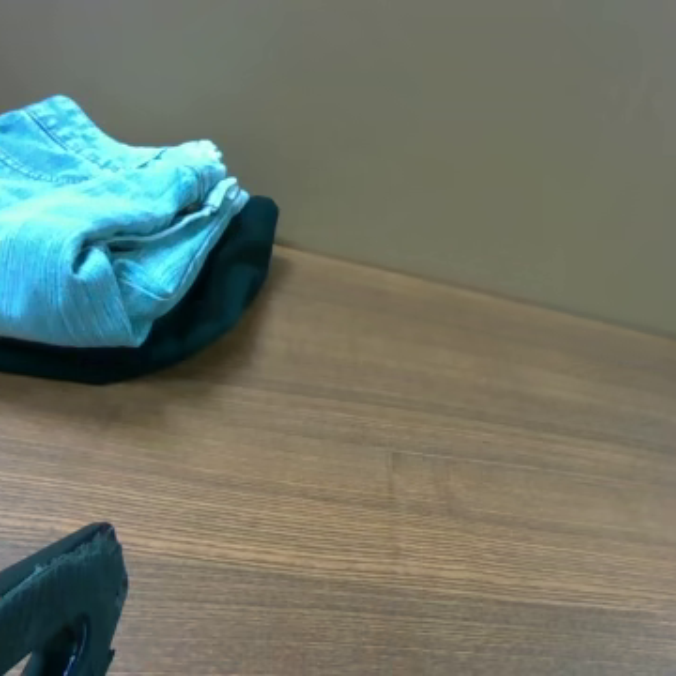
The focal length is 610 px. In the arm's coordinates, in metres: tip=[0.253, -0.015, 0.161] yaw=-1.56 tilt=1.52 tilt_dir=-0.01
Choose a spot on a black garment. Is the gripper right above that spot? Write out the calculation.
Black garment: at (213, 297)
Where the gripper would land: below the picture
Offset right in the picture ≈ -0.105 m
Offset up in the picture ≈ 0.306 m
Picture right, in the arm's axes = (cos(yaw), sin(yaw)) = (cos(-1.56), sin(-1.56)) = (0.011, -1.000)
Picture up, in the arm's axes = (-sin(yaw), cos(yaw)) = (1.000, 0.011)
Move = offset right × picture right + offset up × picture up = -0.105 × (0.011, -1.000) + 0.306 × (1.000, 0.011) = (0.305, 0.108) m
Target = tip + move = (0.253, -0.015) + (0.305, 0.108) = (0.558, 0.093) m
Length of the move = √(0.305² + 0.108²) = 0.324 m
Lined up (within 0.02 m)? 0.324 ≥ 0.02, so no
